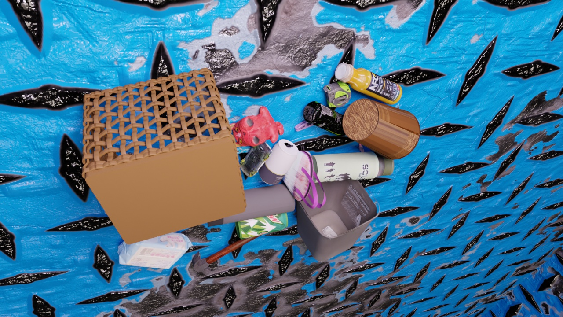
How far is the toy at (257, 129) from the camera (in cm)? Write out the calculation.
Edge pixels: (239, 145), (278, 121)
Real size across the view ≈ 10.6 cm
Apparent size = √((278 - 239)² + (145 - 121)²) = 46 px
Focal length ≈ 400 px
Depth = focal length × real size / apparent size = 400 × 10.6 / 46 = 92.2 cm
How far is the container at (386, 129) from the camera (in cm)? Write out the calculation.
Edge pixels: (346, 109), (417, 143)
Real size across the view ≈ 19.2 cm
Apparent size = √((417 - 346)² + (143 - 109)²) = 79 px
Depth = focal length × real size / apparent size = 400 × 19.2 / 79 = 97.2 cm
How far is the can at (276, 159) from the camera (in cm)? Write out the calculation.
Edge pixels: (291, 142), (265, 182)
Real size across the view ≈ 12.4 cm
Apparent size = √((291 - 265)² + (182 - 142)²) = 48 px
Depth = focal length × real size / apparent size = 400 × 12.4 / 48 = 103.3 cm
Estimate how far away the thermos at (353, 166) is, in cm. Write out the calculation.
Edge pixels: (314, 168), (394, 164)
Real size across the view ≈ 22.1 cm
Apparent size = √((394 - 314)² + (168 - 164)²) = 80 px
Depth = focal length × real size / apparent size = 400 × 22.1 / 80 = 110.5 cm
